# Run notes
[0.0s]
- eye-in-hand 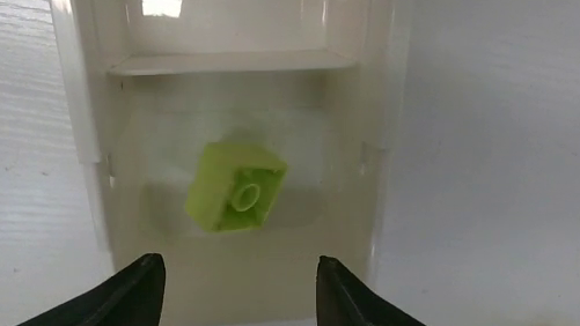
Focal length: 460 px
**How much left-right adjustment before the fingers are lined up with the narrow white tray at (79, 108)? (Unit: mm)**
Left: 44 mm

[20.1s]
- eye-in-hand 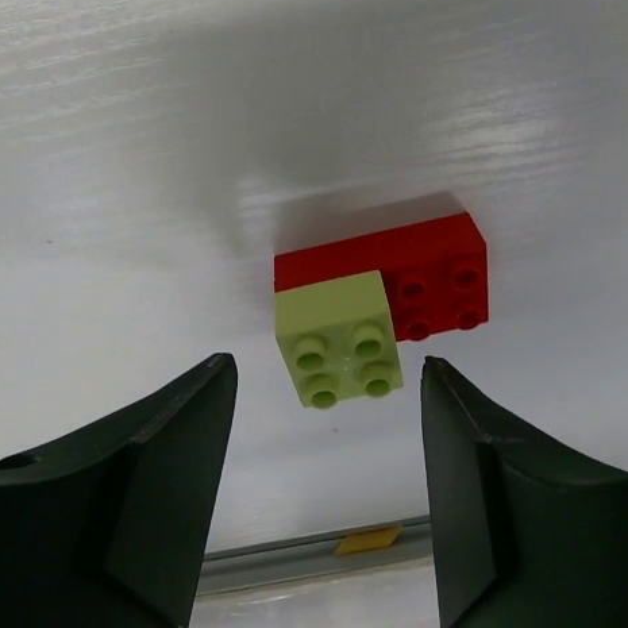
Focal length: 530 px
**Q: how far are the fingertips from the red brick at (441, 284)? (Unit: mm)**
About 45 mm

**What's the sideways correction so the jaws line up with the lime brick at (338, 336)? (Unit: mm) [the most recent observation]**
Right: 5 mm

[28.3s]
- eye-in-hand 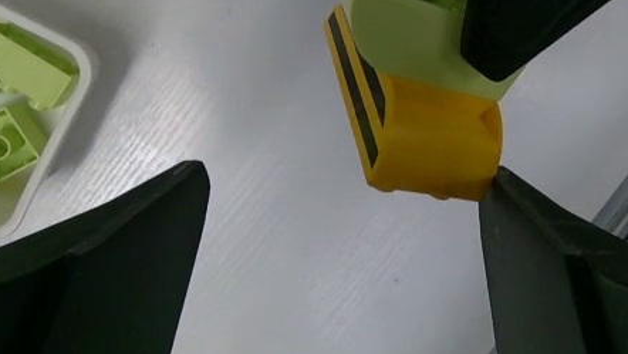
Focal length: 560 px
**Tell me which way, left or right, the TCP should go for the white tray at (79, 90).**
Left

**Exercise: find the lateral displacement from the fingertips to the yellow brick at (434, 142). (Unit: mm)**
Right: 23 mm

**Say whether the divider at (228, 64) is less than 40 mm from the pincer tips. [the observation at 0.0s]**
No

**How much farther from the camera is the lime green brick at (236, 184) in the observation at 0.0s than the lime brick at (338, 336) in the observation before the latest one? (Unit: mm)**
43 mm

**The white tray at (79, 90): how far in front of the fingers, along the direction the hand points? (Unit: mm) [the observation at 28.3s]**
About 81 mm

